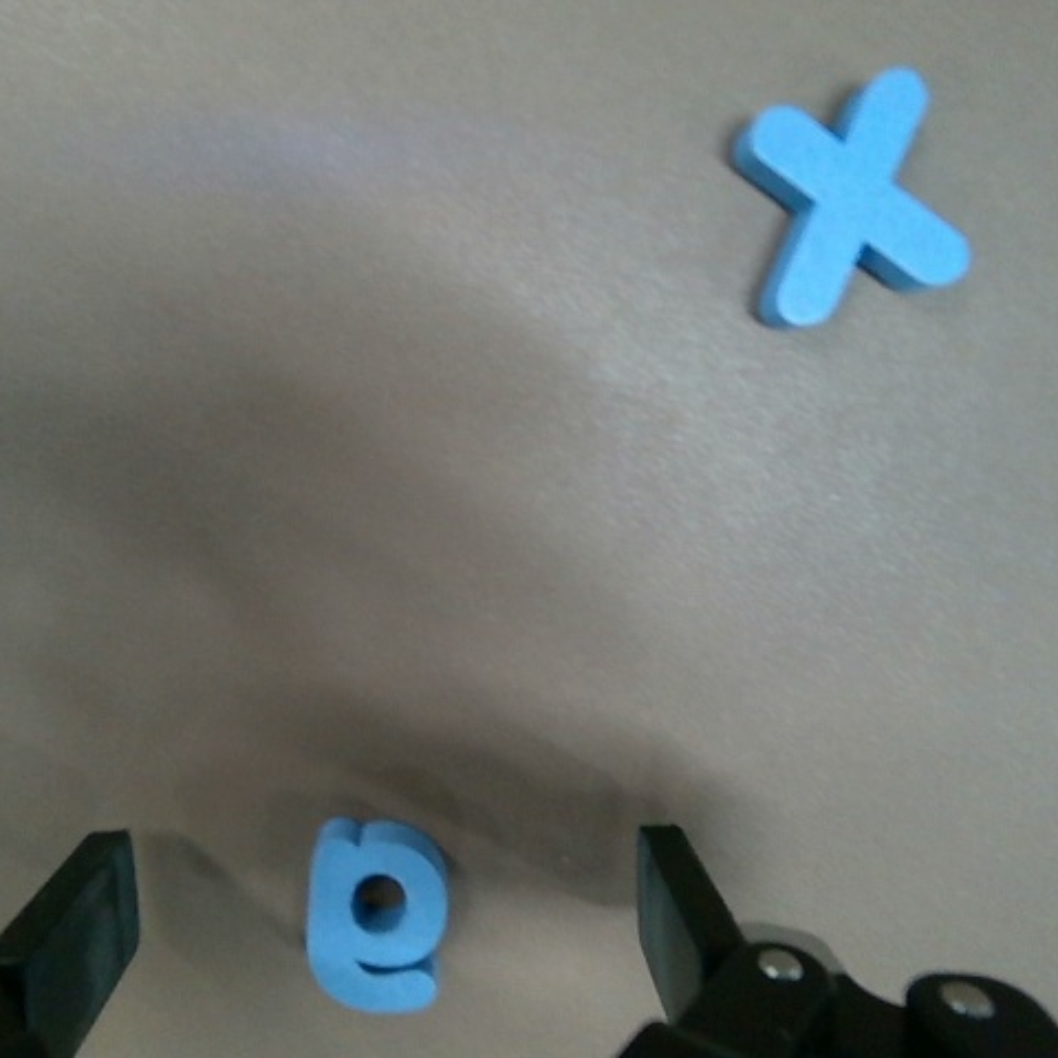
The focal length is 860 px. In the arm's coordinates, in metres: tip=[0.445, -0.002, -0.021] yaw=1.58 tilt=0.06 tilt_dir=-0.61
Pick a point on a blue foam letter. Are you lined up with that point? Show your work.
Blue foam letter: pixel (380, 911)
Going straight down, the gripper lands at: (389, 843)
Gap right in the image: about 0.000 m
Gap up in the image: about -0.005 m
Image right, in the arm's axes = (cos(yaw), sin(yaw)) = (cos(1.58), sin(1.58)) = (-0.009, 1.000)
Image up, in the arm's axes = (-sin(yaw), cos(yaw)) = (-1.000, -0.009)
Move = gap right * image right + gap up * image up = 0.000 * (-0.009, 1.000) + (-0.005) * (-1.000, -0.009) = (0.005, 0.000) m
Target = tip + move = (0.445, -0.002) + (0.005, 0.000) = (0.450, -0.002) m
Distance to move = sqrt(0.005^2 + 0.000^2) = 0.005 m
Lined up (within 0.02 m)? 0.005 < 0.02, so yes
